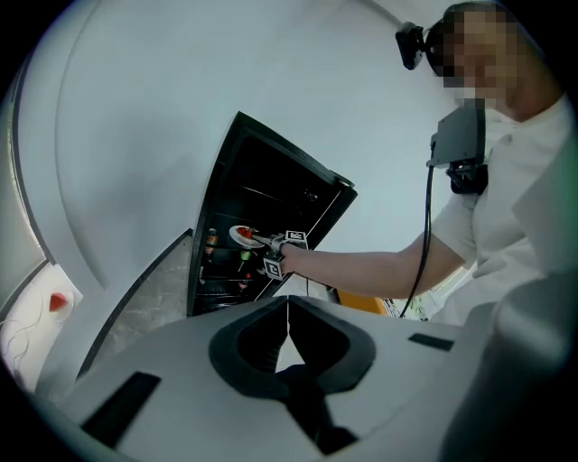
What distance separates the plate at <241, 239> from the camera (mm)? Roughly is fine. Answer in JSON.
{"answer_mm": 505}
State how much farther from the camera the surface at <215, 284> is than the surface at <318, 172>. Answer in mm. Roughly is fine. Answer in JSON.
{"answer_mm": 407}
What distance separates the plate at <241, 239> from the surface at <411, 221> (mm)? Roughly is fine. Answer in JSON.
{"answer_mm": 1640}
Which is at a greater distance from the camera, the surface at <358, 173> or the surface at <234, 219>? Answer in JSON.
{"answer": "surface at <358, 173>"}
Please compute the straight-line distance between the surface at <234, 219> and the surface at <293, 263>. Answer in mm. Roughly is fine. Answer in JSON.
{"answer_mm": 415}
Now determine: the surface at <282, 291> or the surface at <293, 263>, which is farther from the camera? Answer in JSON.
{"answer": "surface at <282, 291>"}
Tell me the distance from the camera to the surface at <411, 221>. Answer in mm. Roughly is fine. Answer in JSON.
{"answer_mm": 1177}
